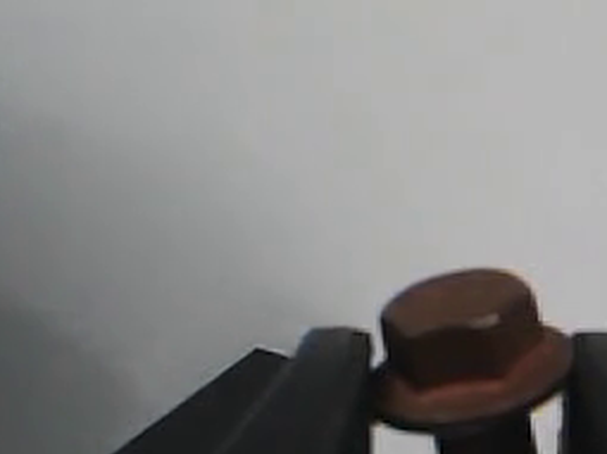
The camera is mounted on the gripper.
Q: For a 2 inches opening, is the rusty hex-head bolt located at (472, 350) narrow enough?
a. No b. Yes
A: b
